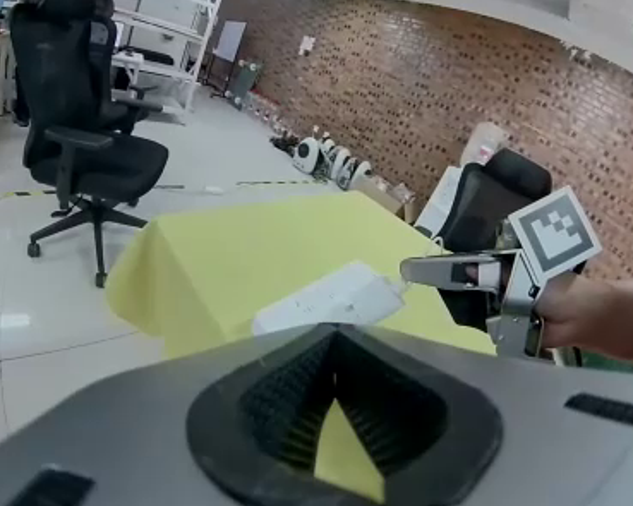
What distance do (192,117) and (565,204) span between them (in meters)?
3.796

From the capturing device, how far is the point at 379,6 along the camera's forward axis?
2281 millimetres

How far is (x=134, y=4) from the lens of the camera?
214.8 centimetres

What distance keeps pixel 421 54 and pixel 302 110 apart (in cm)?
190.2

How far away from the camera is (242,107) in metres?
4.124

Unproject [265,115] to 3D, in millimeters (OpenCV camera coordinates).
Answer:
(-885, -2249, 3858)

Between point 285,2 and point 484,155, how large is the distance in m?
4.323

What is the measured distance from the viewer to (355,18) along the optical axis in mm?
2543

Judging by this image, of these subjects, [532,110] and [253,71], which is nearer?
[532,110]

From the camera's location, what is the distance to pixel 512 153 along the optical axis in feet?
3.210

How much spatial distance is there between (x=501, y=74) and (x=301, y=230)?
269.7 centimetres

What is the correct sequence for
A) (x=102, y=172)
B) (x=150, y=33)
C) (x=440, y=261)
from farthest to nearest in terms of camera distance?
(x=150, y=33)
(x=102, y=172)
(x=440, y=261)

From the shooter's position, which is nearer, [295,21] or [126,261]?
[126,261]

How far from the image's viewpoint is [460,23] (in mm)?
1792

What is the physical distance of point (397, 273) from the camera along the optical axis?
1.656ft

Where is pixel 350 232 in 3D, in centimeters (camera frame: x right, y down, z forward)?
(7.6, -4.5, 57.0)

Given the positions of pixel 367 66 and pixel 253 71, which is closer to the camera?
pixel 367 66

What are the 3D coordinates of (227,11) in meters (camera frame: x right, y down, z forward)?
(-2.317, -5.757, 4.460)

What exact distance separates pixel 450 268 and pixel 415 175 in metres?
2.702

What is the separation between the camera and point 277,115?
3.742 meters

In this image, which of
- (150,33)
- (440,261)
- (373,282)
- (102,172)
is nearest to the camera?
(440,261)

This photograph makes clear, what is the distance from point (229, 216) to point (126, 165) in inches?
32.21

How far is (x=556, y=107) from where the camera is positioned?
4.937ft
